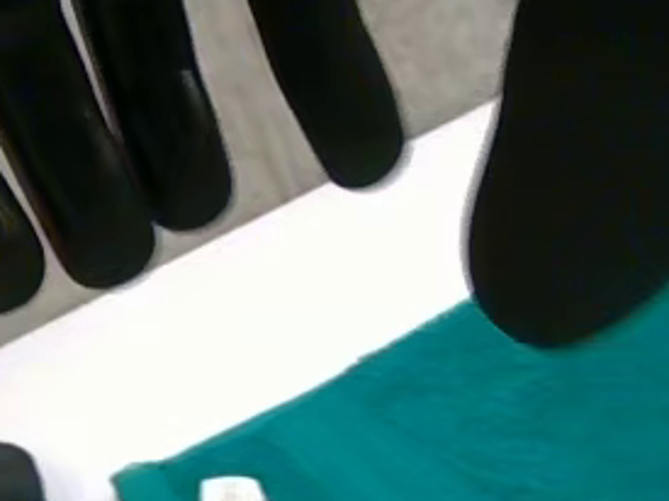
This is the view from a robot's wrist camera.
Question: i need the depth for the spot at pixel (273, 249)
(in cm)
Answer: About 58.6cm

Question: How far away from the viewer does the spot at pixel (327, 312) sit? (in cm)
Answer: About 48.4cm

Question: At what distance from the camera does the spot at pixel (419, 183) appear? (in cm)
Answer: About 60.9cm

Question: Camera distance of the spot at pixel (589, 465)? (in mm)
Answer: About 306mm

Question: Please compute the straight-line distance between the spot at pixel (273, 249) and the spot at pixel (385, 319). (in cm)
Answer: About 14.5cm

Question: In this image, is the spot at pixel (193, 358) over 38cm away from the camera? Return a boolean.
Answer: True

